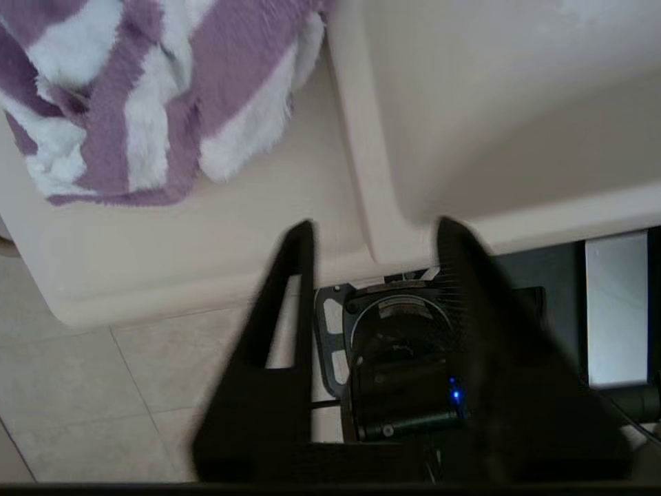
<question>From the camera, how far is the sink basin at (549, 124)?</question>
<answer>The distance from the camera to the sink basin at (549, 124) is 9.9 inches.</answer>
<question>Find the depth of the desk at (170, 235).</question>
<answer>From the lens, the desk at (170, 235) is about 11.0 inches away.</answer>
<question>Check whether the distance from the camera to the spot at pixel (118, 284) exceeds 20 inches.</question>
<answer>no</answer>
<question>Please compute the straight-line distance between the desk at (170, 235) and the sink basin at (549, 124).</question>
<answer>The straight-line distance between the desk at (170, 235) and the sink basin at (549, 124) is 9.2 inches.</answer>
<question>Can you tell how far the towel at (149, 103) is from the camera?</question>
<answer>From where the picture was taken, the towel at (149, 103) is about 7.0 inches away.</answer>
<question>Of the spot at pixel (517, 84) and the spot at pixel (383, 225), which is a longer way from the camera?</question>
<answer>Of the spot at pixel (517, 84) and the spot at pixel (383, 225), the more remote from the camera is the spot at pixel (517, 84).</answer>
<question>Give me the direct distance from the spot at pixel (113, 273) to the towel at (149, 103).</question>
<answer>As the crow flies, the spot at pixel (113, 273) to the towel at (149, 103) is 6.0 inches.</answer>
